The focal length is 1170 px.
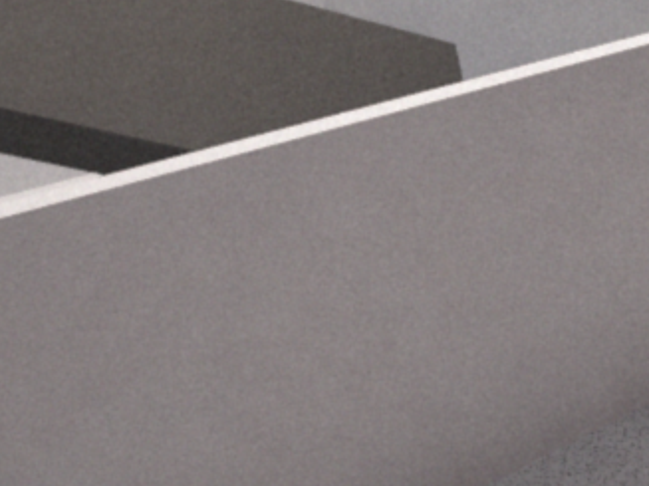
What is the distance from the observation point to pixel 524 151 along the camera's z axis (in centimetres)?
37.0

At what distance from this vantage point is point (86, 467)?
0.316 meters

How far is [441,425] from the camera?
41.2 centimetres

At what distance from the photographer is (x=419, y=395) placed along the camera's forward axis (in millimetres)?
396

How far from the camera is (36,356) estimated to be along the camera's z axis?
11.33 inches

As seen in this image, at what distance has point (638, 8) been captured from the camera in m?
0.504

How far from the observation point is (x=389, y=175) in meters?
0.337

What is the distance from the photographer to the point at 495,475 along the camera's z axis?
1.474ft

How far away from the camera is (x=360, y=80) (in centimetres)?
46.0
